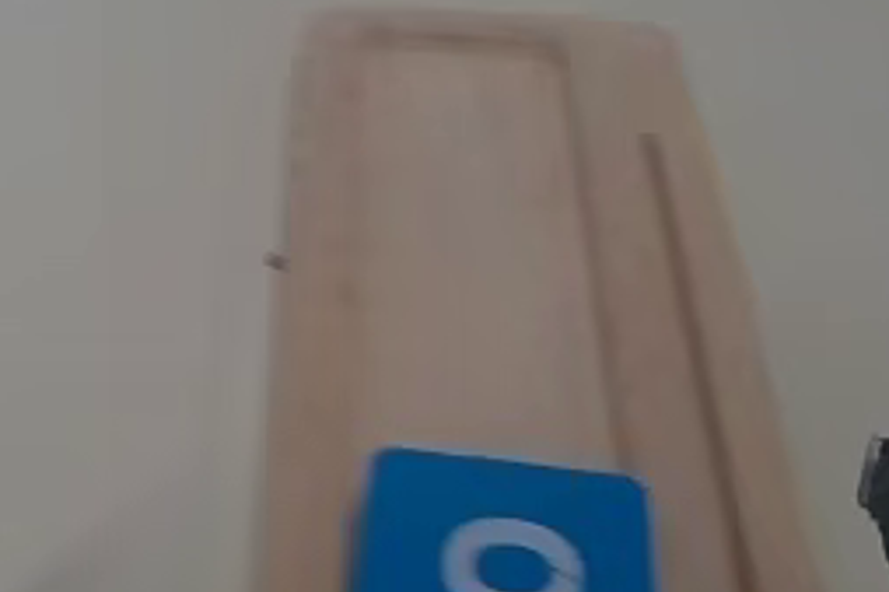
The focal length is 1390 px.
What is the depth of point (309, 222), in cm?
18.5
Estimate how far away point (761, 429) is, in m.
0.158
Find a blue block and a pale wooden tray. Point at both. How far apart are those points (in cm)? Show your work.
Blue block: pixel (505, 576), depth ≈ 12.8 cm
Pale wooden tray: pixel (512, 271), depth ≈ 17.7 cm
Gap across the image ≈ 3.3 cm
Depth gap = 17.7 − 12.8 = 4.9 cm
Distance = √(gap across the image² + depth gap²) = √(3.3² + 4.9²) = 5.9 cm
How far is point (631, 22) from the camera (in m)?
0.221
